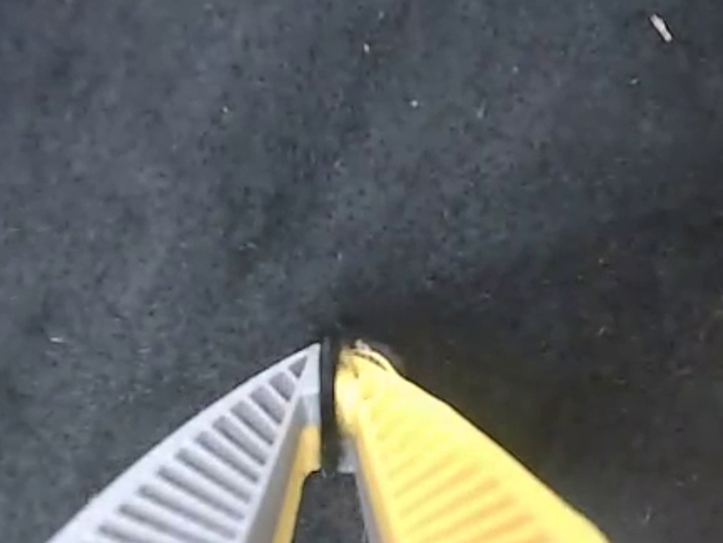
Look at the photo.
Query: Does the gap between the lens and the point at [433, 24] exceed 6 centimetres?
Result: yes
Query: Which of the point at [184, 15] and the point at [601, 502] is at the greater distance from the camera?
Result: the point at [601, 502]
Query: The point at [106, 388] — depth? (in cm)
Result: 12.6 centimetres
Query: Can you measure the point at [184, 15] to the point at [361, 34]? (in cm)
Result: 2.6 centimetres
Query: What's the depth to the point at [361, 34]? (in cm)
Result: 11.1 centimetres
